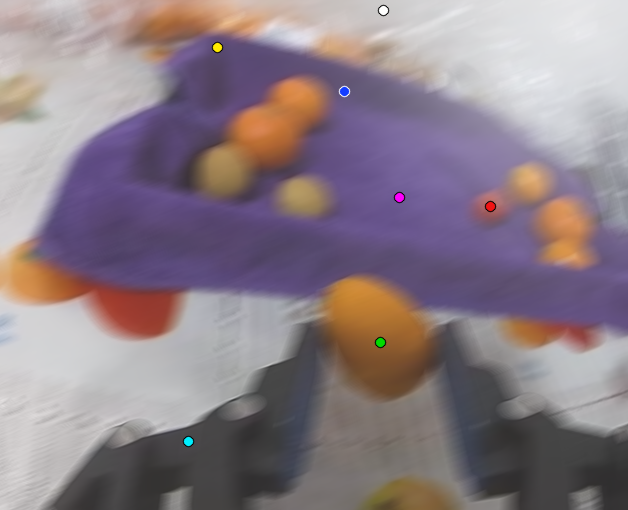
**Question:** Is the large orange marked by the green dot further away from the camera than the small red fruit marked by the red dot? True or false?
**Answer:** False

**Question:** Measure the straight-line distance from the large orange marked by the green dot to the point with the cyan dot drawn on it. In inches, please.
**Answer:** 2.3 inches

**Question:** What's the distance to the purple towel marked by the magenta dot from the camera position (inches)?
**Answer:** 9.5 inches

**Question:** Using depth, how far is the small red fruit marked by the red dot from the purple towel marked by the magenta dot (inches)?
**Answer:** 2.4 inches

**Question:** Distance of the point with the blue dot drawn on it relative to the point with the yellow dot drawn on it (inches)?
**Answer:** 4.4 inches

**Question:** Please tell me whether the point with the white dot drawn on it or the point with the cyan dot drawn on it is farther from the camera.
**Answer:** The point with the white dot drawn on it

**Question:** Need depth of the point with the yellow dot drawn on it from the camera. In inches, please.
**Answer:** 10.4 inches

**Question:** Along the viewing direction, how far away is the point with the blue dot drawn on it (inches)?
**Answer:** 12.0 inches

